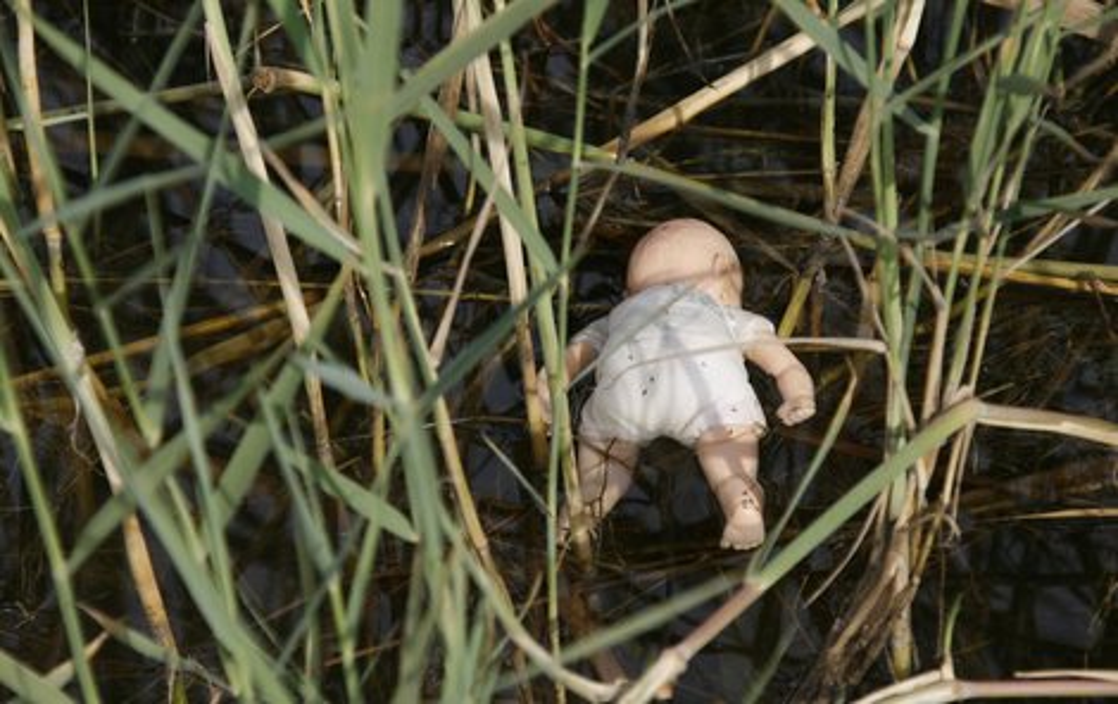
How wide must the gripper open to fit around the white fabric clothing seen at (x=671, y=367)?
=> 0.11 metres, roughly.
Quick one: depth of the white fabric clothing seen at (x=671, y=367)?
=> 1.80 metres or so.
